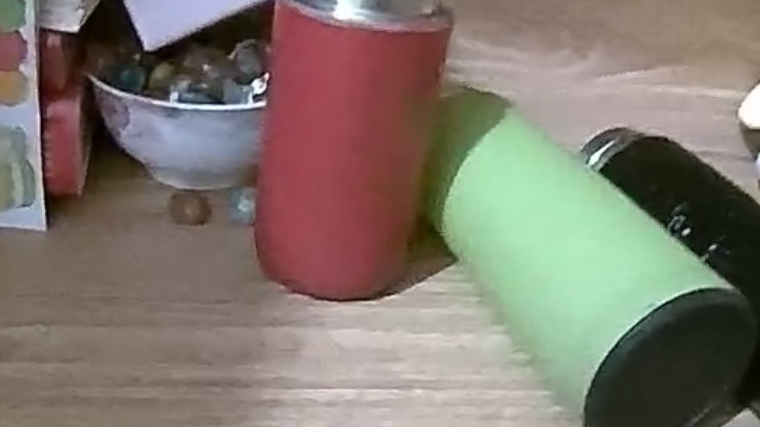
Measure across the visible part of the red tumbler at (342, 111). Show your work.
Physical size ~ 5.7 cm
Opposite edges: (268, 98), (432, 128)
Size in the image = sqrt((432 - 268)**2 + (128 - 98)**2) = 167 px
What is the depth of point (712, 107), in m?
0.499
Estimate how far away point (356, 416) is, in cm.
27.2
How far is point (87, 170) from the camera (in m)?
0.377
